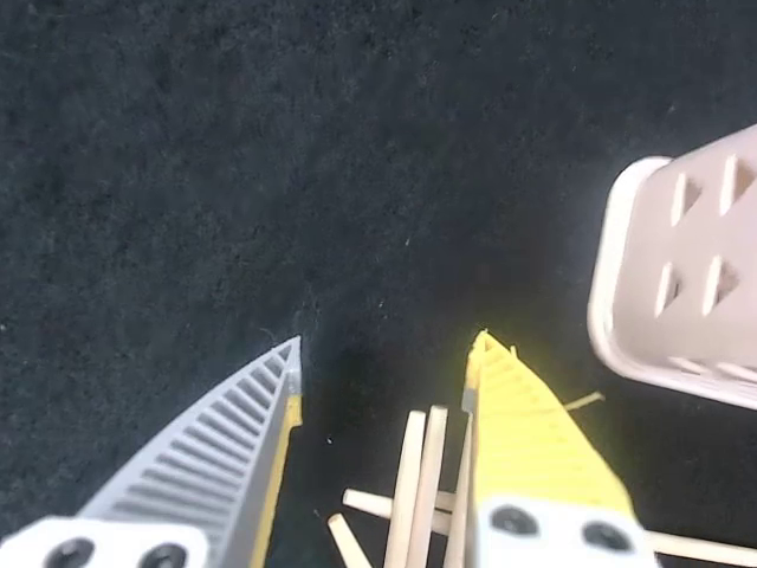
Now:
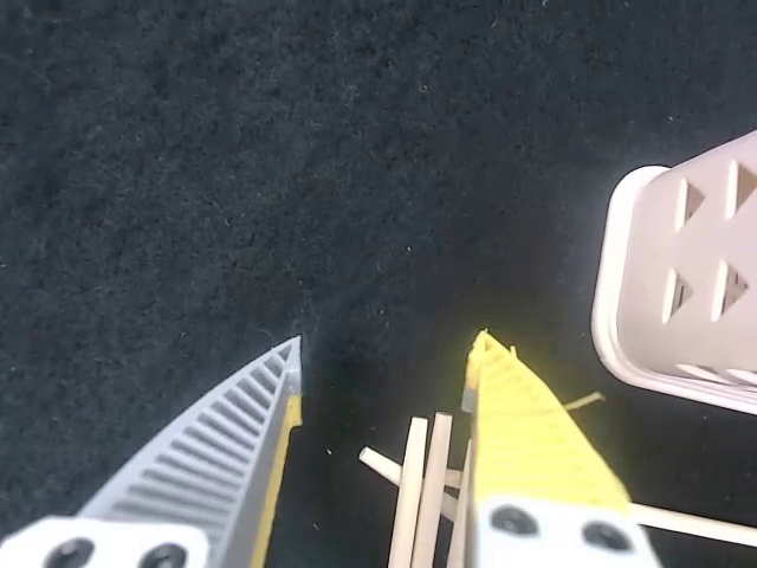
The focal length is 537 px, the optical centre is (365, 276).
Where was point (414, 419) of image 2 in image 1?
[412, 412]
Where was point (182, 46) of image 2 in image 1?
[184, 40]
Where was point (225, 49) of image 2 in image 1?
[225, 41]
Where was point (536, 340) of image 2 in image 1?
[535, 332]
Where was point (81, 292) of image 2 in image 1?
[88, 285]
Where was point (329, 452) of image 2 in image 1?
[329, 442]
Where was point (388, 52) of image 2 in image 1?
[388, 43]
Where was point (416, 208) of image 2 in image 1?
[416, 201]
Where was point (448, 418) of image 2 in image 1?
[444, 411]
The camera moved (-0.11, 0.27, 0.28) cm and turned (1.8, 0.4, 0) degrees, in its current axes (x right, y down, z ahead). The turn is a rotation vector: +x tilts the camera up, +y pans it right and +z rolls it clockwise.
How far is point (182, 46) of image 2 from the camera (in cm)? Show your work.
Same point in image 1: (184, 40)
Lens distortion: small
Corrected for the turn = (184, 40) rotated by (-1.8, -0.4, 0) degrees = (182, 59)
Disparity in y = 59 - 46 = 13 px
Pixels from centre = 59 - 276 = -217 px
Depth = (focal length * move down - pixels from centre * move ahead) / disparity = (537 * 0.27 - (-217) * 0.28) / 13 = (144.99 - (-60.76)) / 13 = 205.75 / 13 = 15.8 cm
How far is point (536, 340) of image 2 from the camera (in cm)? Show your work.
Same point in image 1: (535, 332)
Lens distortion: small
Corrected for the turn = (535, 332) rotated by (-1.8, -0.4, 0) degrees = (532, 349)
Disparity in y = 349 - 340 = 9 px, too small to triangulate
Depth: about 16.2 cm
